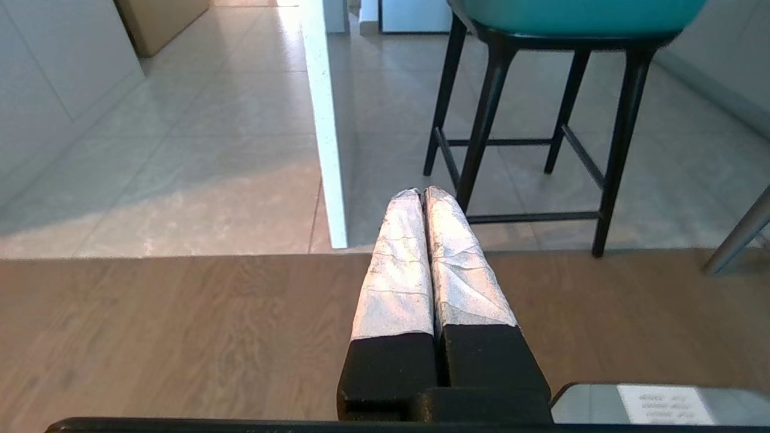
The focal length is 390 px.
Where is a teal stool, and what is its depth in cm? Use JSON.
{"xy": [581, 26], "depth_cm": 62.3}
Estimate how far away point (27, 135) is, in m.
1.247
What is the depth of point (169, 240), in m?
1.060
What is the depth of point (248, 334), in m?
0.855
